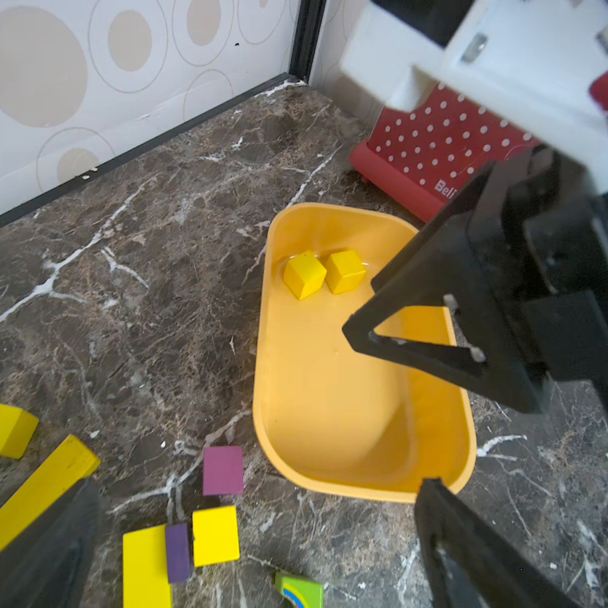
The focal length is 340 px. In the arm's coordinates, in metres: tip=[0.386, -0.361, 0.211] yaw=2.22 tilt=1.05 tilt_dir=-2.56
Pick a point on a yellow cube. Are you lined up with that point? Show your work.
Yellow cube: pixel (215, 535)
Where the gripper would land if lowered straight down: (233, 521)
Error right in the image ≈ -0.012 m
Error up in the image ≈ -0.008 m
Image right, in the arm's axes = (cos(yaw), sin(yaw)) = (cos(2.22), sin(2.22)) = (-0.605, 0.797)
Image up, in the arm's axes = (-sin(yaw), cos(yaw)) = (-0.797, -0.605)
Move = error right × image right + error up × image up = -0.012 × (-0.605, 0.797) + (-0.008) × (-0.797, -0.605) = (0.014, -0.005) m
Goal = tip + move = (0.386, -0.361) + (0.014, -0.005) = (0.400, -0.366) m
Distance to move = √(0.014² + (-0.005)²) = 0.015 m
Lined up (within 0.02 m)? 0.015 < 0.02, so yes
